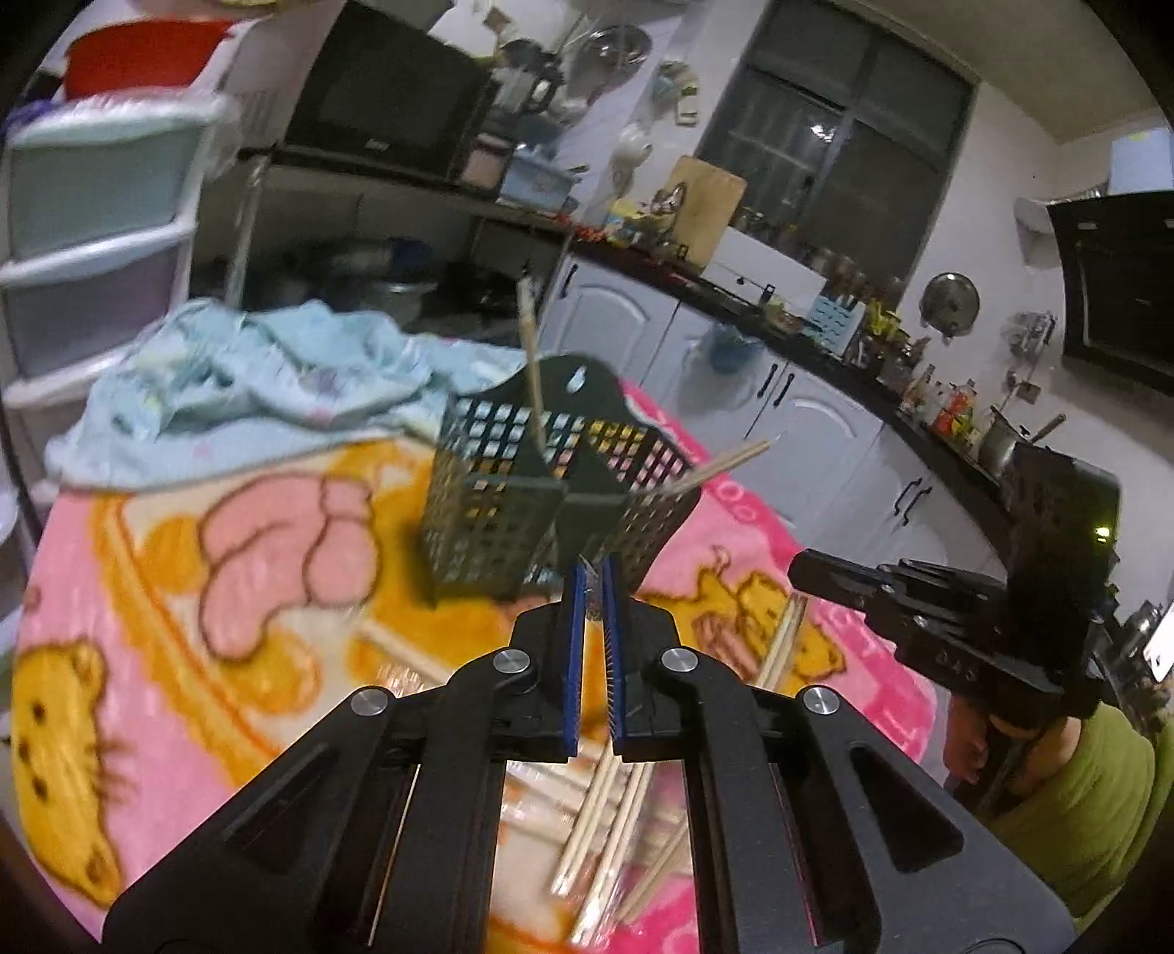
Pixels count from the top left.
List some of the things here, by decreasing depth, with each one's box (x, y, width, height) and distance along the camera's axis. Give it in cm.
1. wooden cutting board: [665, 156, 82, 113], 165.8 cm
2. white kitchen cabinet: [539, 257, 138, 125], 150.2 cm
3. white kitchen cabinet: [641, 305, 146, 149], 149.4 cm
4. white kitchen cabinet: [734, 365, 148, 179], 140.1 cm
5. metal pot: [323, 278, 115, 51], 85.5 cm
6. wooden chopsticks: [649, 440, 125, 55], 30.6 cm
7. wooden chopsticks: [516, 272, 31, 188], 27.1 cm
8. dark green plastic basket: [422, 355, 279, 245], 25.9 cm

